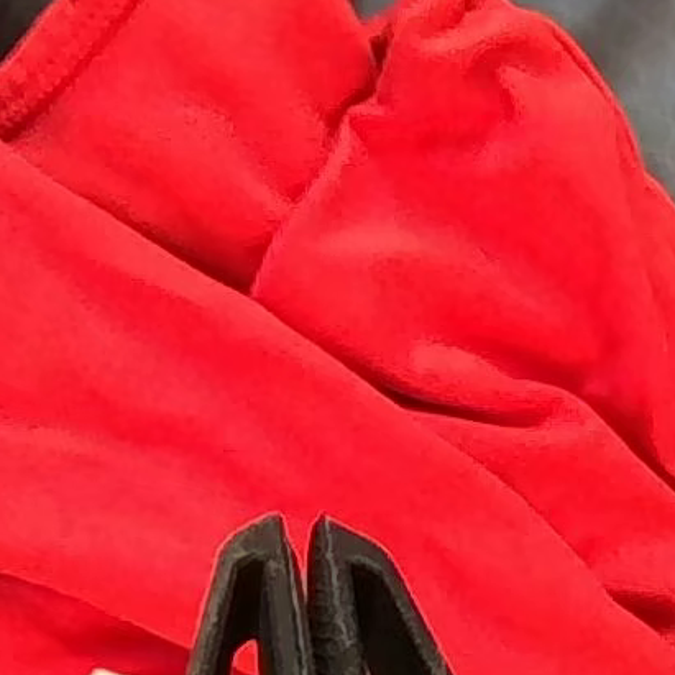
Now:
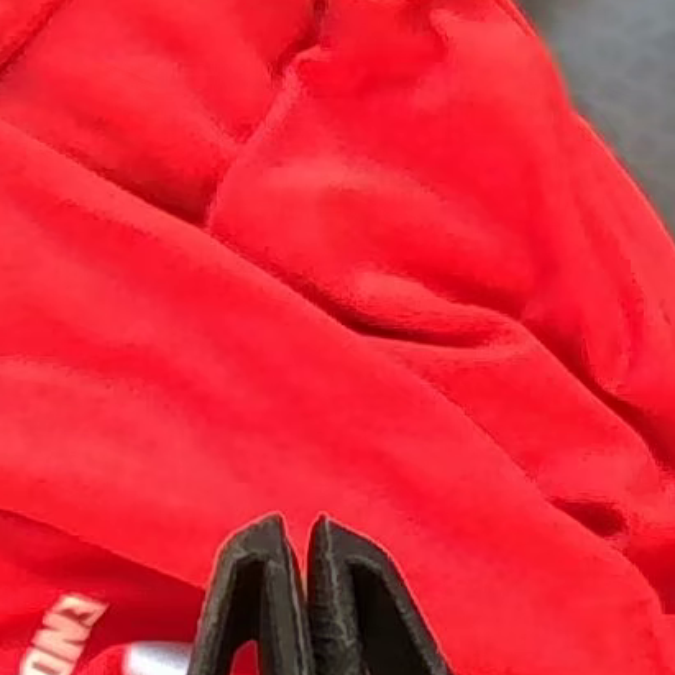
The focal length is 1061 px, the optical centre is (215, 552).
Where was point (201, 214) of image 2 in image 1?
[247, 280]
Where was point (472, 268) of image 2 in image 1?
[533, 341]
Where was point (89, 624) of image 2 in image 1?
out of view
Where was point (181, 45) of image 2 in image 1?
[228, 95]
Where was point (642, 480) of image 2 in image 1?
out of view
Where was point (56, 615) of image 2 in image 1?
out of view
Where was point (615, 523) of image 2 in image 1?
out of view
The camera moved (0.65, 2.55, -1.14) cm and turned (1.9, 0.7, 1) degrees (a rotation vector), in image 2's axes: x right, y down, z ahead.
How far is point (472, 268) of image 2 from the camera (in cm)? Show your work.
In image 1: (533, 341)
Lens distortion: small
Without the rotation = (533, 341) rotated by (-1.9, -0.7, -1) degrees = (514, 373)
Disparity in y = 373 − 268 = 105 px
Pixels from centre = 373 − 552 = -179 px
Depth = (focal length × move down − pixels from centre × move ahead) / disparity = (1061 × 2.55 − (-179) × (-1.14)) / 105 = (2705.55 − 204.06) / 105 = 2501.49 / 105 = 23.8 cm
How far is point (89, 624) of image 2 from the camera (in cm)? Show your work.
In image 1: out of view, so can't triangulate
Estimated depth ≈ 26.1 cm
